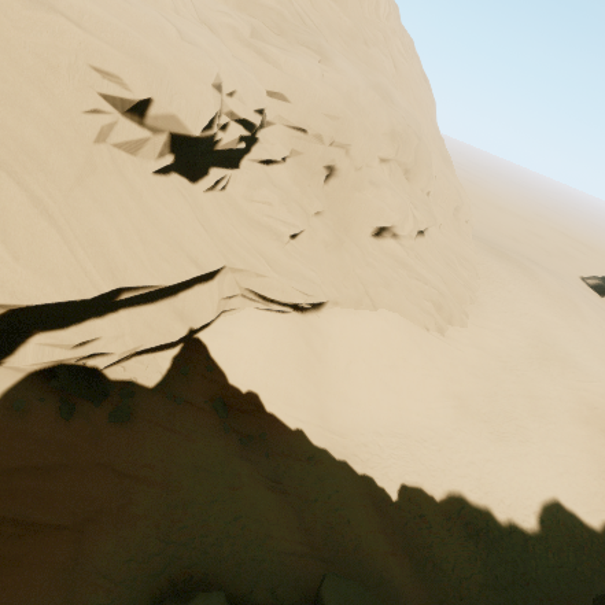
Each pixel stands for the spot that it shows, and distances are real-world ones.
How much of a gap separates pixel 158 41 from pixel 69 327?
316 inches

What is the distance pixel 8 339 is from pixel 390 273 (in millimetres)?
18445

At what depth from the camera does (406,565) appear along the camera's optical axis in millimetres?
17145

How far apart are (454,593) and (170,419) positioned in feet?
42.5

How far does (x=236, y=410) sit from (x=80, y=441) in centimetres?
618

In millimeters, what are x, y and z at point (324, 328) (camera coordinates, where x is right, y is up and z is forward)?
(1195, -1246, 22070)

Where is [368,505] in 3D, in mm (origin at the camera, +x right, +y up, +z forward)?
(2797, -8300, 18319)

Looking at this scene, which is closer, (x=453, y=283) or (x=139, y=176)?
(x=139, y=176)

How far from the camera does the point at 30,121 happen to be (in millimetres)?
10245

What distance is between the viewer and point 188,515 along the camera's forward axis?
13338mm

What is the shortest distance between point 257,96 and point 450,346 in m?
19.7

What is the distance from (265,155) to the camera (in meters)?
18.5

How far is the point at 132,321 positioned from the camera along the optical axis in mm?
14604

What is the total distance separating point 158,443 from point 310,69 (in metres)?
16.1

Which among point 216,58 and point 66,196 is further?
point 216,58

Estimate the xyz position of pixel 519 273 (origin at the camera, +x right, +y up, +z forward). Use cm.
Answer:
(2310, 312, 4439)

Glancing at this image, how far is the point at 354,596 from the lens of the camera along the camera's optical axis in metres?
11.5

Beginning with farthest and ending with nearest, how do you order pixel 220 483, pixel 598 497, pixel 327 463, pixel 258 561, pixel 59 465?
pixel 598 497 > pixel 327 463 > pixel 220 483 > pixel 258 561 > pixel 59 465

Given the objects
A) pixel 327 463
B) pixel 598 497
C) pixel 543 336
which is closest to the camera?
pixel 327 463

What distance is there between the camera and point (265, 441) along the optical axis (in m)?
17.7

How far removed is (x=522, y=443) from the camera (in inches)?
995

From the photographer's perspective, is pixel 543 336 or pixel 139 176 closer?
pixel 139 176

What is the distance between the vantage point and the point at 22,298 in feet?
31.9
